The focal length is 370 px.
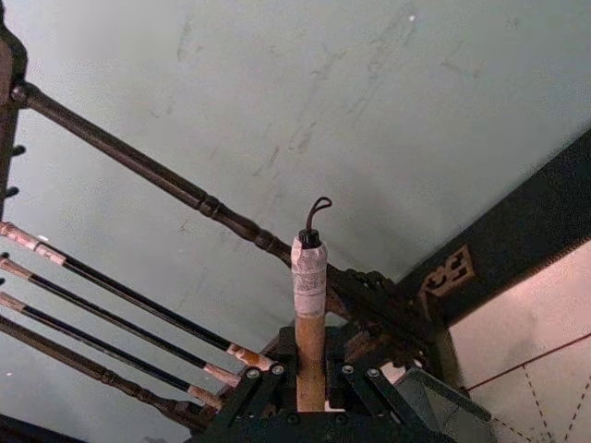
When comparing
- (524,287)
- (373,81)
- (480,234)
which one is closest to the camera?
(524,287)

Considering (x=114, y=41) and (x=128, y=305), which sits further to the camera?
(x=128, y=305)

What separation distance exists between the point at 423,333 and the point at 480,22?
21.6cm

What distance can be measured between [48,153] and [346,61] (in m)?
0.30

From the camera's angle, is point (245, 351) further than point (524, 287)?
Yes

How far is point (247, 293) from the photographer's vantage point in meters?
0.44

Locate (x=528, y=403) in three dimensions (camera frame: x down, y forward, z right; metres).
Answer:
(0.100, 0.198, 0.129)

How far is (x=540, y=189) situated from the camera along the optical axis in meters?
0.27

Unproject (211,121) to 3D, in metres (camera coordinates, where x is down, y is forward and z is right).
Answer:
(-0.087, 0.315, -0.071)

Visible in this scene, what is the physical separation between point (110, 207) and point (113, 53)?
6.57 inches

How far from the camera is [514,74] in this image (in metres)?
0.26

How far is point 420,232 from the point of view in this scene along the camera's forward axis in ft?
1.15

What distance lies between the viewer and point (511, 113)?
273 millimetres

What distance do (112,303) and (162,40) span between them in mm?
364

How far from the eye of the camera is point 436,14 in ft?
0.80

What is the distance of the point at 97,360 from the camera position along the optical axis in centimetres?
60.2

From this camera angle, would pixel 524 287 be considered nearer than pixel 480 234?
Yes

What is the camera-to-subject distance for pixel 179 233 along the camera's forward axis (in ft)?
1.31

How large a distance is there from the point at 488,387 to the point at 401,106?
20.5 centimetres

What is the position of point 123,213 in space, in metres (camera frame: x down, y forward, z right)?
(-0.009, 0.397, -0.186)

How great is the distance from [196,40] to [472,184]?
0.26 meters

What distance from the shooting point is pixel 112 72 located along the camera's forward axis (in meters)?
0.30

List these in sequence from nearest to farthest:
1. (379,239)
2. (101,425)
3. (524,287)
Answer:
(524,287), (379,239), (101,425)
